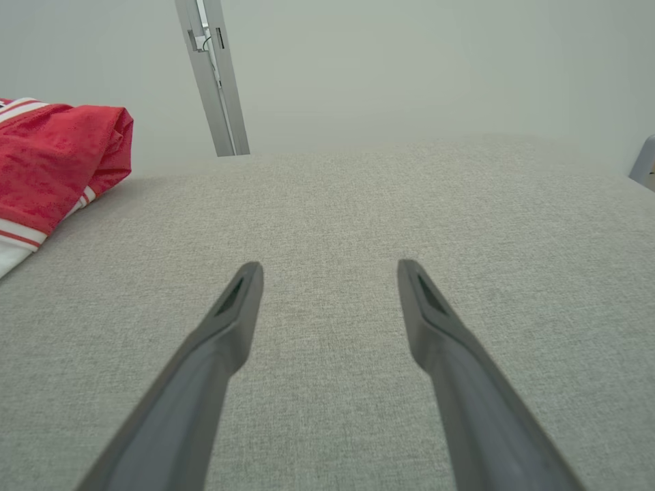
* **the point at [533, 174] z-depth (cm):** 36
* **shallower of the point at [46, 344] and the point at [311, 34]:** point at [46, 344]
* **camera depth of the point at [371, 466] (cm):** 16
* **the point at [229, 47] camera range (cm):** 64
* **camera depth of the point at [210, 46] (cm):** 63
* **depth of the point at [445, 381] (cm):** 7
